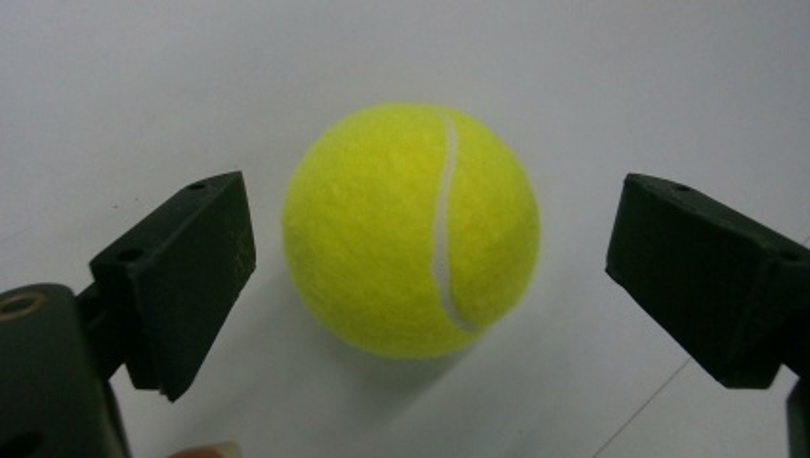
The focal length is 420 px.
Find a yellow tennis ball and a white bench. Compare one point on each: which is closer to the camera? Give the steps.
Yellow tennis ball: pixel (411, 229), depth ≈ 8.0 cm
White bench: pixel (142, 86), depth ≈ 14.6 cm
Compare the depths: 8.0 < 14.6
Answer: yellow tennis ball
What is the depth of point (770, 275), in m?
0.063
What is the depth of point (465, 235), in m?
0.082
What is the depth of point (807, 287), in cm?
6.2
